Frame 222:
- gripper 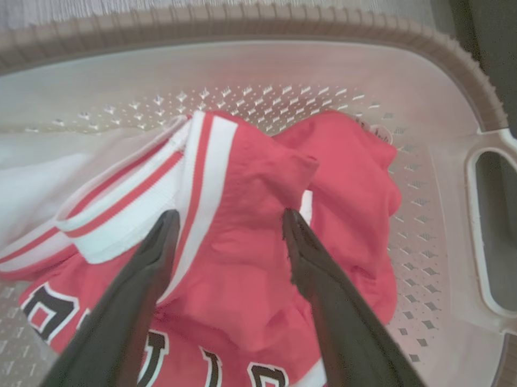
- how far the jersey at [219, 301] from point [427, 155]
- 15.4 centimeters
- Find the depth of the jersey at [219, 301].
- 12.6 centimeters
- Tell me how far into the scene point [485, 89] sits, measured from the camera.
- 12.8 centimeters
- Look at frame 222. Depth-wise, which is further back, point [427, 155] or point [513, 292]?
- Point [513, 292]
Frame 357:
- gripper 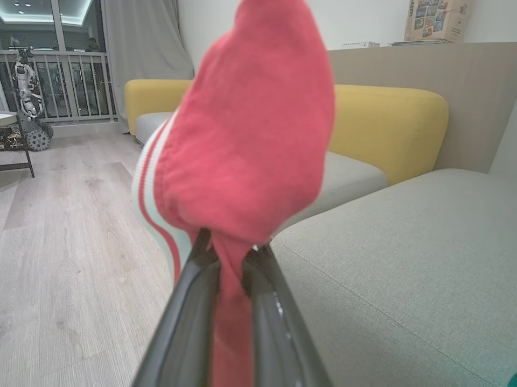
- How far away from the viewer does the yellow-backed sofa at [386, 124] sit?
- 123.4 centimeters
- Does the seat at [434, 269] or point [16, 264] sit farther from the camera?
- Point [16, 264]
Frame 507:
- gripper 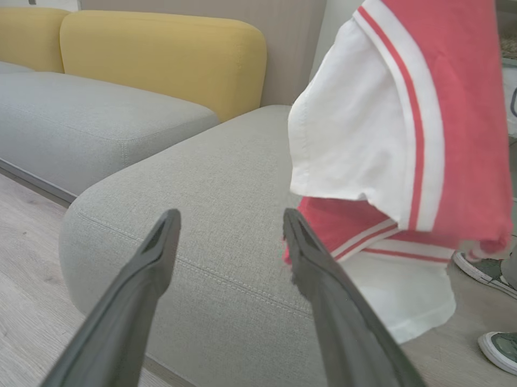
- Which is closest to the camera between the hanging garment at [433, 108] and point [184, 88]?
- The hanging garment at [433, 108]
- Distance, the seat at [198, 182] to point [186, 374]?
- 31.3 centimeters
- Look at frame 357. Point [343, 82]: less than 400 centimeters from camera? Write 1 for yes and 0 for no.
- 1
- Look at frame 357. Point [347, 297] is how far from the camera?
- 50.7 centimeters
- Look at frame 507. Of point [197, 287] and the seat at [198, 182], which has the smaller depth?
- Point [197, 287]
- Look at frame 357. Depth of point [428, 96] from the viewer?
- 116.4 centimeters
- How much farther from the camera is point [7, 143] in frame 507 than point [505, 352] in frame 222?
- 71.4 centimeters
